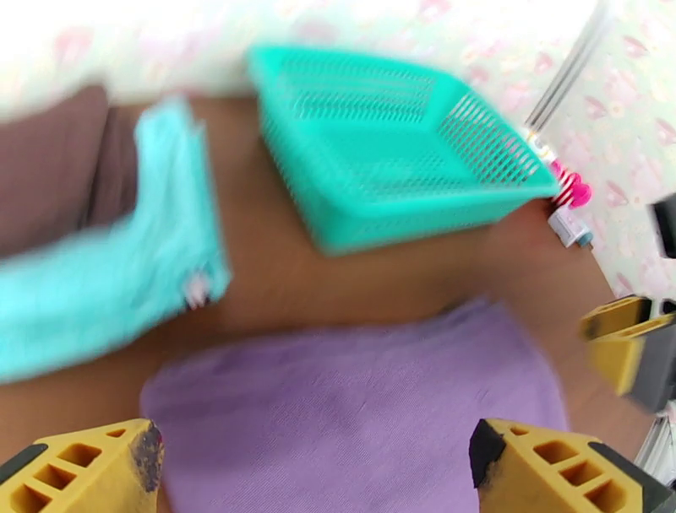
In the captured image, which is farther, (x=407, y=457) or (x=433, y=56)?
(x=433, y=56)

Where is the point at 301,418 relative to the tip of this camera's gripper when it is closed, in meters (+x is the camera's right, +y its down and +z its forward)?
(-0.018, 0.059, 0.144)

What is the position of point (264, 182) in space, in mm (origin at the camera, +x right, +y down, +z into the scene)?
(-59, -85, 352)

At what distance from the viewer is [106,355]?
21.5 cm

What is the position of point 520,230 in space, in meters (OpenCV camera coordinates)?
(0.285, -0.052, 0.452)

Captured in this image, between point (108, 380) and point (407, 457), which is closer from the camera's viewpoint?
point (108, 380)

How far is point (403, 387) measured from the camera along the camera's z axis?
0.886 feet

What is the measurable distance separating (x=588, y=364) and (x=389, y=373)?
31.4 centimetres

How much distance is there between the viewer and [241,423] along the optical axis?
218mm

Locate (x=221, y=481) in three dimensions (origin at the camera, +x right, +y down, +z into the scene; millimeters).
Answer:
(-67, 141, 194)

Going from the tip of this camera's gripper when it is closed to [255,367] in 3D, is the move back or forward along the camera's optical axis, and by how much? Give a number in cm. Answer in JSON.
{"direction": "forward", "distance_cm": 14.9}

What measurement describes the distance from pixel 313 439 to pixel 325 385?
1.66 inches

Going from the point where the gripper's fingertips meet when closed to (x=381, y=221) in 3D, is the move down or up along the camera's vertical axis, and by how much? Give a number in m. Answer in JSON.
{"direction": "up", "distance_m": 0.083}

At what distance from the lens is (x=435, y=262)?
0.359 m

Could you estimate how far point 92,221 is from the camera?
0.217m

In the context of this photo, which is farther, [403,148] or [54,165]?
[403,148]

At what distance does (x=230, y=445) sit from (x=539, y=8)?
2.456 feet

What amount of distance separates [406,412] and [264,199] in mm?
231

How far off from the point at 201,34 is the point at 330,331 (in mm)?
371

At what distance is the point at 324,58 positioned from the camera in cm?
36.4

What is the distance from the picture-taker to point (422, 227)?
1.107 ft

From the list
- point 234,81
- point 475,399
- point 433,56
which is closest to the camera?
point 475,399

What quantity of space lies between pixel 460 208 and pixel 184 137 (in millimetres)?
264

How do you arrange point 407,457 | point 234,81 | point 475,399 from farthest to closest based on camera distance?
point 234,81 → point 475,399 → point 407,457

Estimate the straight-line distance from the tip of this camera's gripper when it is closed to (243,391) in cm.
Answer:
15.4

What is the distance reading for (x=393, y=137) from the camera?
1.536 feet

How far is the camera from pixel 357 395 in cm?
25.6
